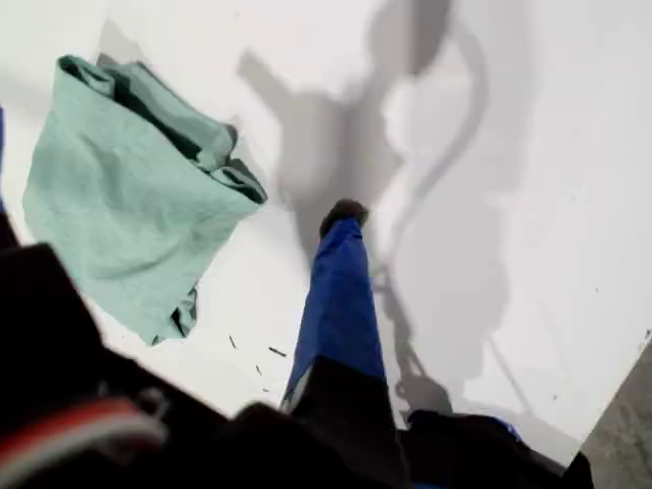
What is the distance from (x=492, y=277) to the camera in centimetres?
32.1

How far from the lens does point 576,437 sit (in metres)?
0.329

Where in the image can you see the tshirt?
(125, 194)

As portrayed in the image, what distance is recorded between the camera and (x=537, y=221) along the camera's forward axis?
0.303 m

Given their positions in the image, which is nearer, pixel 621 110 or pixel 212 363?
pixel 621 110

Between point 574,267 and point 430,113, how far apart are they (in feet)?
0.417

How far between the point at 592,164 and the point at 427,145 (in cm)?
9.2

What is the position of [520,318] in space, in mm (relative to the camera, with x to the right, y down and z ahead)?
(124, 47, 322)

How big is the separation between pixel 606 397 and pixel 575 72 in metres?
0.198

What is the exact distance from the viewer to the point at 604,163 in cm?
28.4

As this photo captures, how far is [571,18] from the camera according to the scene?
0.269 metres

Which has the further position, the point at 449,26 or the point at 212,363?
the point at 212,363

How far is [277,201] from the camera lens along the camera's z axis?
355 millimetres

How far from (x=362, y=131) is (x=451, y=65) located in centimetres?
6.4

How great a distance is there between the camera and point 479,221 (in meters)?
0.314

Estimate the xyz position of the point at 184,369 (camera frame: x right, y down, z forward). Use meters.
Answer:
(-0.118, 0.105, 0.421)

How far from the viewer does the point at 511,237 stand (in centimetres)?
31.1
